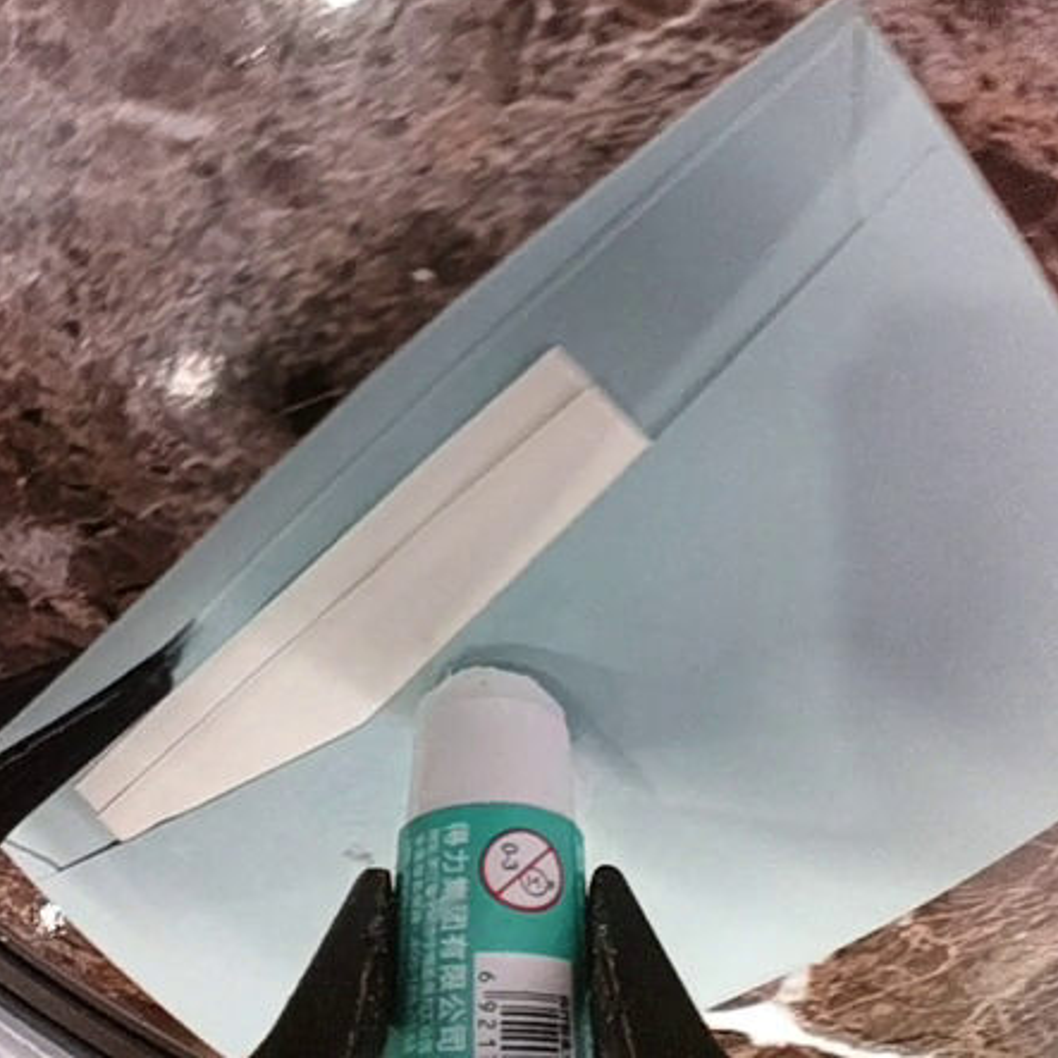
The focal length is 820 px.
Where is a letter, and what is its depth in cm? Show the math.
Location: (390, 581)
Endpoints: (313, 564), (415, 675)
Span in the image = sqrt((415 - 313)**2 + (675 - 564)**2) = 151 px
True span ~ 2.1 cm
Distance from the camera = focal length * true span / span in the image = 820 * 2.1 / 151 = 11.4 cm
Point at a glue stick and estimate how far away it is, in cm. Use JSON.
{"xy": [493, 808], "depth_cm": 8.8}
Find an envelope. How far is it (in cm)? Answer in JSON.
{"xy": [892, 509], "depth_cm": 9.3}
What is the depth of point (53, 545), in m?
0.12
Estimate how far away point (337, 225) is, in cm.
9.6
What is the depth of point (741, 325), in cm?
9.0
